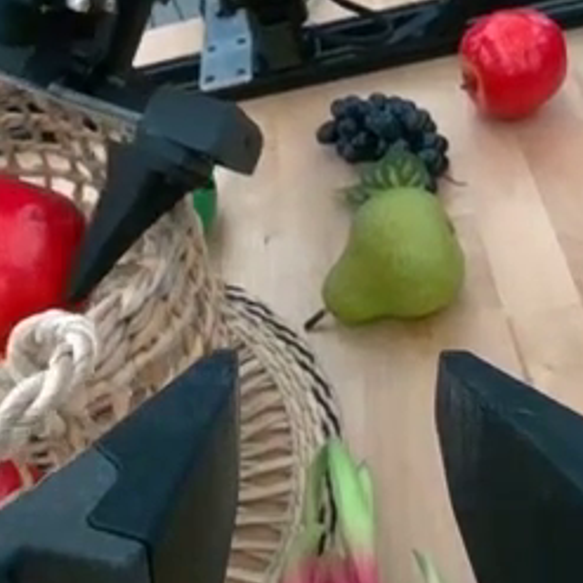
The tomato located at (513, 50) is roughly 76 millimetres across.
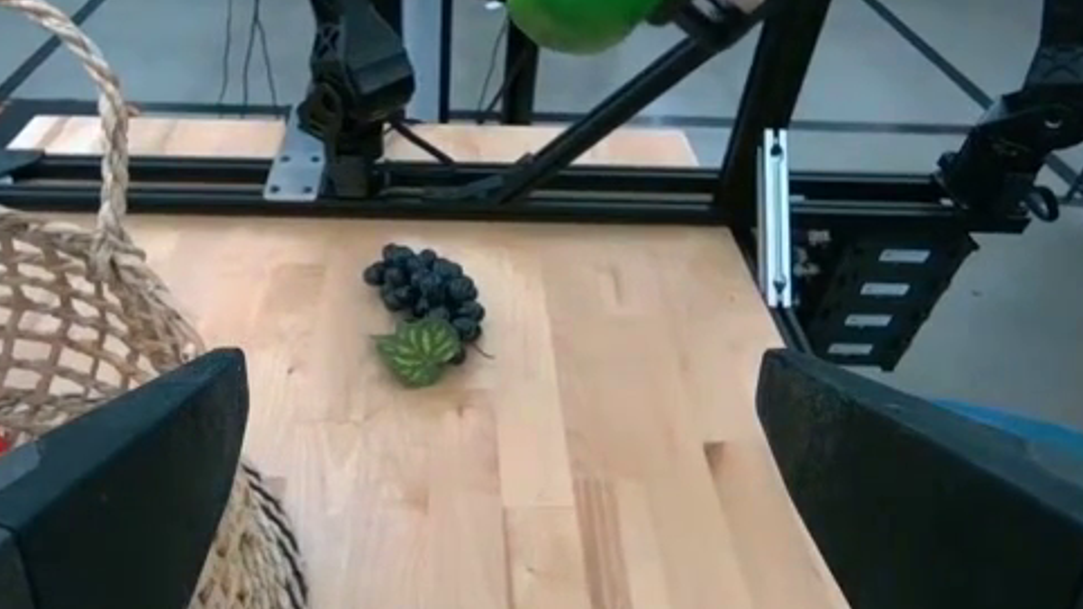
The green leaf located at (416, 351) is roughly 52 millimetres across.
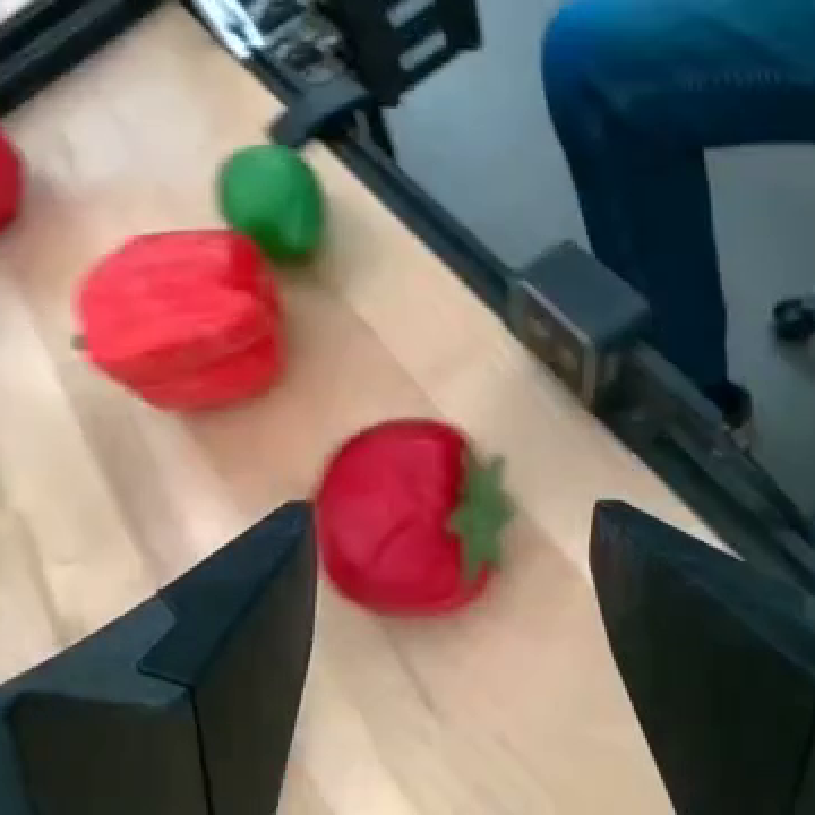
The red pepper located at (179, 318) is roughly 79 millimetres across.
